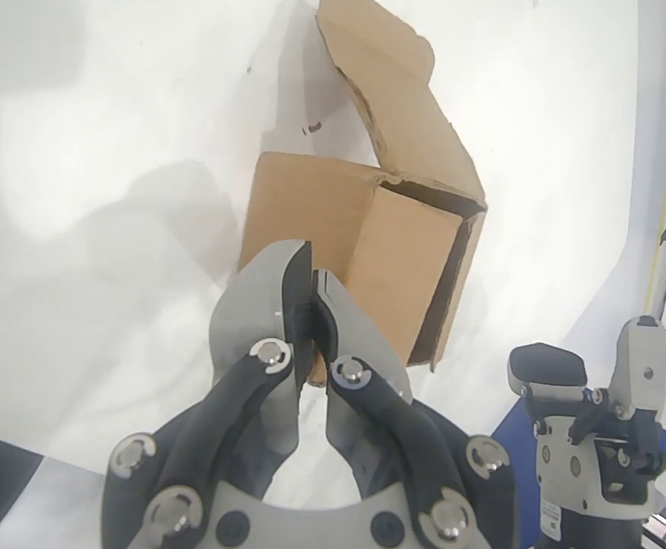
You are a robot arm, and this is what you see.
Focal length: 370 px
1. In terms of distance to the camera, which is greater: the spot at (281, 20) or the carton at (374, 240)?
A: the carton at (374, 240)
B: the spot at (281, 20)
B
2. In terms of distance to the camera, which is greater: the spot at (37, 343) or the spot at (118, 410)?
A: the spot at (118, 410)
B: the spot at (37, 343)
A
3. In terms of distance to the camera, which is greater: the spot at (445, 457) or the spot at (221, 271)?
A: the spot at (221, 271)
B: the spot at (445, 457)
A
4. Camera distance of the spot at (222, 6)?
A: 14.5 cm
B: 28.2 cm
A
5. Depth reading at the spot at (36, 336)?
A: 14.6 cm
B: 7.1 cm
A
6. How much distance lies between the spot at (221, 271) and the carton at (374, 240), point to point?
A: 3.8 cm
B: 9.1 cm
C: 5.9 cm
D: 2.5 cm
B
